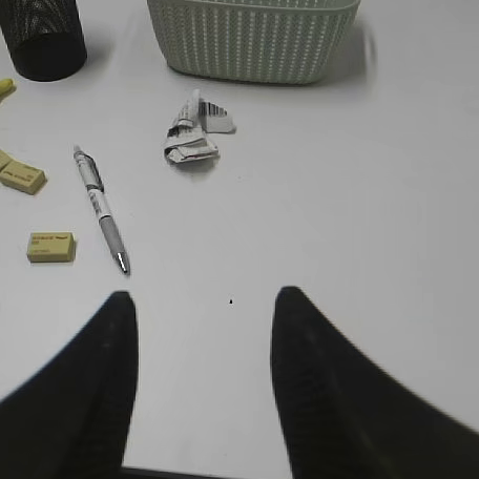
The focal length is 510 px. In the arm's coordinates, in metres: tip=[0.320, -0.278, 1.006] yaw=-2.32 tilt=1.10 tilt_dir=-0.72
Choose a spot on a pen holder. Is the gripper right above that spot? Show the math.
Pen holder: pixel (40, 26)
Where the gripper would land: below the picture
Offset right in the picture ≈ -0.149 m
Offset up in the picture ≈ 0.376 m
Picture right, in the arm's axes = (cos(yaw), sin(yaw)) = (cos(-2.32), sin(-2.32)) = (-0.681, -0.732)
Picture up, in the arm's axes = (-sin(yaw), cos(yaw)) = (0.732, -0.681)
Move = offset right × picture right + offset up × picture up = -0.149 × (-0.681, -0.732) + 0.376 × (0.732, -0.681) = (0.377, -0.147) m
New position = tip + move = (0.320, -0.278) + (0.377, -0.147) = (0.697, -0.425) m
Length of the move = √(0.377² + (-0.147)²) = 0.405 m
Lined up (within 0.02 m)? 0.405 ≥ 0.02, so no
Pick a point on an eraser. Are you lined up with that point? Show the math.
Eraser: pixel (49, 247)
Where the gripper would land: below the picture
Offset right in the picture ≈ -0.120 m
Offset up in the picture ≈ 0.168 m
Picture right, in the arm's axes = (cos(yaw), sin(yaw)) = (cos(-2.32), sin(-2.32)) = (-0.681, -0.732)
Picture up, in the arm's axes = (-sin(yaw), cos(yaw)) = (0.732, -0.681)
Move = offset right × picture right + offset up × picture up = -0.120 × (-0.681, -0.732) + 0.168 × (0.732, -0.681) = (0.205, -0.027) m
New position = tip + move = (0.320, -0.278) + (0.205, -0.027) = (0.525, -0.305) m
Length of the move = √(0.205² + (-0.027)²) = 0.207 m
Lined up (within 0.02 m)? 0.207 ≥ 0.02, so no
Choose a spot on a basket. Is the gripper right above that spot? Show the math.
Basket: pixel (267, 37)
Where the gripper would land: below the picture
Offset right in the picture ≈ 0.053 m
Offset up in the picture ≈ 0.358 m
Picture right, in the arm's axes = (cos(yaw), sin(yaw)) = (cos(-2.32), sin(-2.32)) = (-0.681, -0.732)
Picture up, in the arm's axes = (-sin(yaw), cos(yaw)) = (0.732, -0.681)
Move = offset right × picture right + offset up × picture up = 0.053 × (-0.681, -0.732) + 0.358 × (0.732, -0.681) = (0.226, -0.283) m
New position = tip + move = (0.320, -0.278) + (0.226, -0.283) = (0.546, -0.561) m
Length of the move = √(0.226² + (-0.283)²) = 0.362 m
Lined up (within 0.02 m)? 0.362 ≥ 0.02, so no
